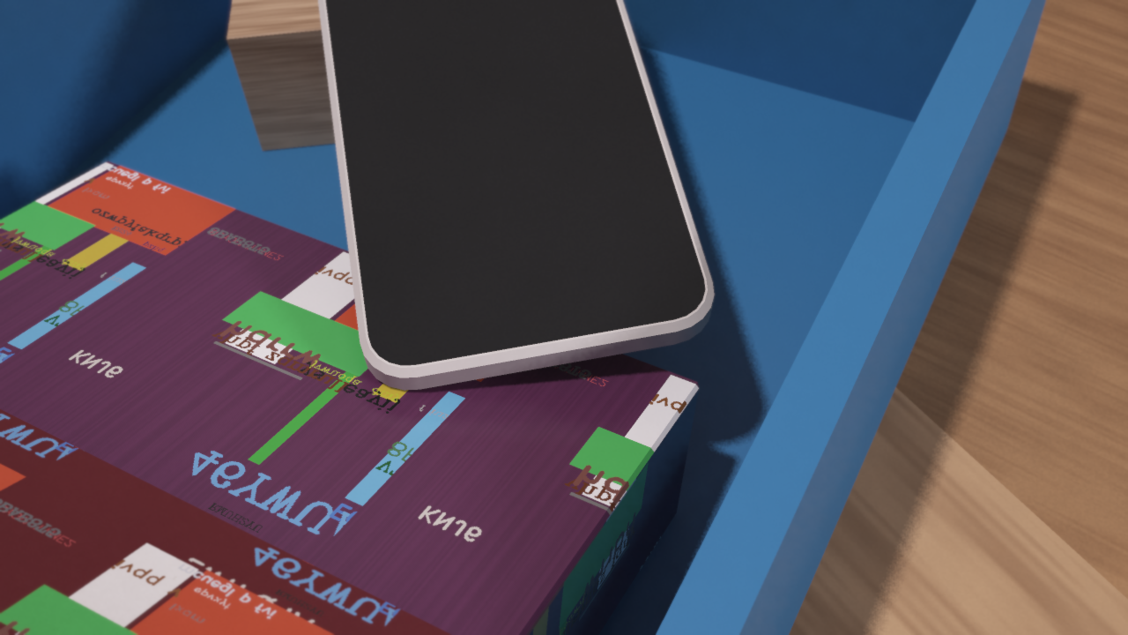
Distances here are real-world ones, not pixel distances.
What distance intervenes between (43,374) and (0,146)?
126 millimetres

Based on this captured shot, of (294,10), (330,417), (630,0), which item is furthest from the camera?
(630,0)

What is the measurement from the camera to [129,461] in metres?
0.225

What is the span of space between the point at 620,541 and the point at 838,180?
15.4 cm

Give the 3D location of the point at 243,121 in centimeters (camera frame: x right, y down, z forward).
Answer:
(-10.1, -6.2, 37.9)

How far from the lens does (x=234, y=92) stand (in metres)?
0.389

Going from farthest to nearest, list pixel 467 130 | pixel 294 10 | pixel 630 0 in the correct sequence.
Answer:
pixel 630 0, pixel 294 10, pixel 467 130

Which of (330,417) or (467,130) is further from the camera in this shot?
(467,130)

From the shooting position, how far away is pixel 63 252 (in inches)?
10.95

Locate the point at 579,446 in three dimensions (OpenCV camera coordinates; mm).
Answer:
(3, 26, 238)

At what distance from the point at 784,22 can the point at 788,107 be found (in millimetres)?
26

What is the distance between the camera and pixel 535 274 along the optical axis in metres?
0.253

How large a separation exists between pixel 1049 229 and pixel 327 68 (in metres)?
0.202

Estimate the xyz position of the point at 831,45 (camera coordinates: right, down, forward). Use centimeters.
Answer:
(8.0, -8.1, 35.8)

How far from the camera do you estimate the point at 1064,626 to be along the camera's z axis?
260 mm

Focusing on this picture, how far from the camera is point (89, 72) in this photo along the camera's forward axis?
0.360 meters

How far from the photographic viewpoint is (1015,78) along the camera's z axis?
0.323 metres

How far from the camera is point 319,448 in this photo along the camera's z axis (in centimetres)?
23.2

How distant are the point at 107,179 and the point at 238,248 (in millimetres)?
48

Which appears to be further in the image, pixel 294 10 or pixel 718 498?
pixel 294 10

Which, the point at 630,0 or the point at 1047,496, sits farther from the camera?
the point at 630,0

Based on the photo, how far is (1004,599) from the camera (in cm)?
26.5

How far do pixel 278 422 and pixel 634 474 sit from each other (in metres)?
0.071
